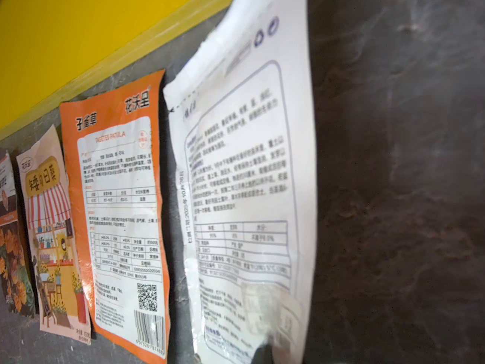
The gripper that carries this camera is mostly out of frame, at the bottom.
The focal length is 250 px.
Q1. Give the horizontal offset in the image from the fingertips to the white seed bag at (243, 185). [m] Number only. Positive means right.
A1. -0.014

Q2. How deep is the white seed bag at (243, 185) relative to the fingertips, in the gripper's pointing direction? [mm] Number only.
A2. 34

